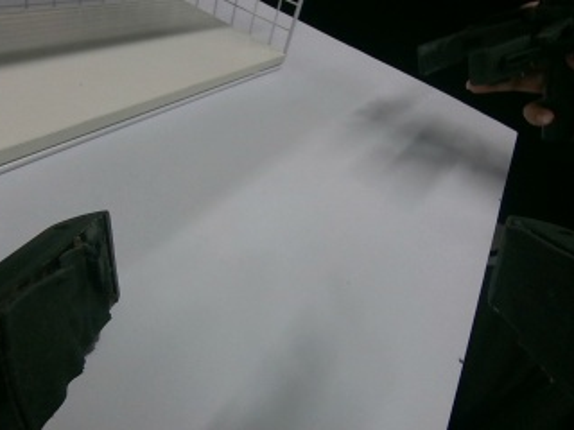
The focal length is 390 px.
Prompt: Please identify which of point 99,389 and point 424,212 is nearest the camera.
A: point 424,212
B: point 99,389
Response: B

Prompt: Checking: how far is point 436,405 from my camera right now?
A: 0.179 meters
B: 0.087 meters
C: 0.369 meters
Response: A

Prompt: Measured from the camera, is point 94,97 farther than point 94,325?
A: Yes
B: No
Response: A

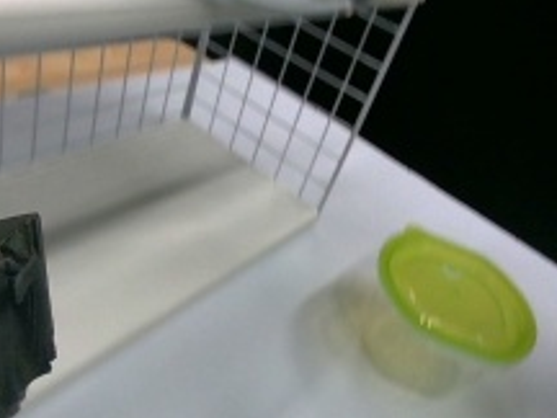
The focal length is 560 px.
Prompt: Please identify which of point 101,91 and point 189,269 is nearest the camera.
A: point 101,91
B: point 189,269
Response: B

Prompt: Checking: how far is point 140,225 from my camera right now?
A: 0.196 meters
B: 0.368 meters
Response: B

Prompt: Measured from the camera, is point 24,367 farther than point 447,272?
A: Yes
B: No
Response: B

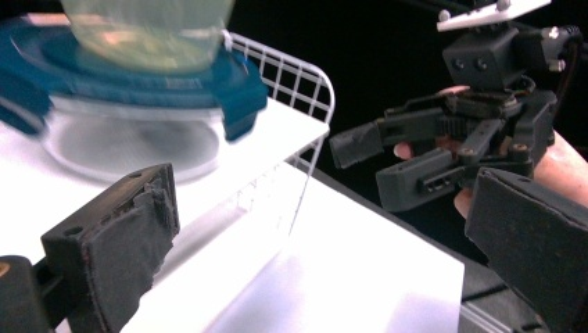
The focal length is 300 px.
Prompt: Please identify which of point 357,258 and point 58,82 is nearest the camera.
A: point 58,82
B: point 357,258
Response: A

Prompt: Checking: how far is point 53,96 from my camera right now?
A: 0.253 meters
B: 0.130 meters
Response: B

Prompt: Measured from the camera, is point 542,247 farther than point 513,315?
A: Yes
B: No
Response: B

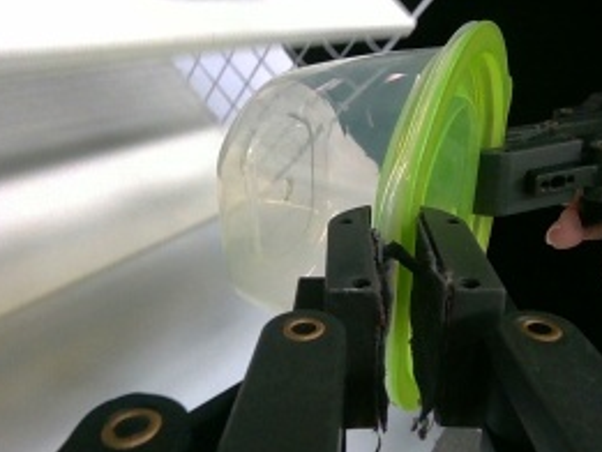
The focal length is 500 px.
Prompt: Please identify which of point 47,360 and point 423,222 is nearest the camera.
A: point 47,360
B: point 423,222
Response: B

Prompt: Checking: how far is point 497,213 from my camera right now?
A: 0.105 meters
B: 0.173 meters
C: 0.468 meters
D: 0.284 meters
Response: B

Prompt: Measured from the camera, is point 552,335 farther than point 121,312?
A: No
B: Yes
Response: A

